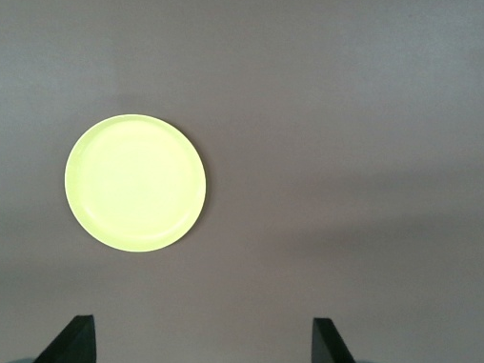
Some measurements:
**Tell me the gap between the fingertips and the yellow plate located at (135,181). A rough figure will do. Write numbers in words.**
three hundred sixty-five millimetres

